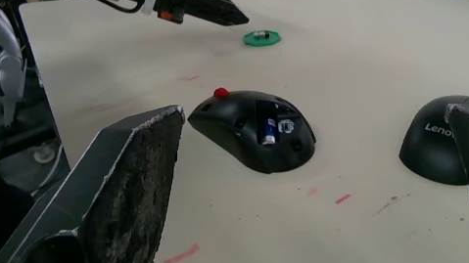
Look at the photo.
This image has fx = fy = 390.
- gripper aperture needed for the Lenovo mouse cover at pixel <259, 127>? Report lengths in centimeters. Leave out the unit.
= 5.7
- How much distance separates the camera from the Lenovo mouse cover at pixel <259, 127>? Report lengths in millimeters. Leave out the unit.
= 274
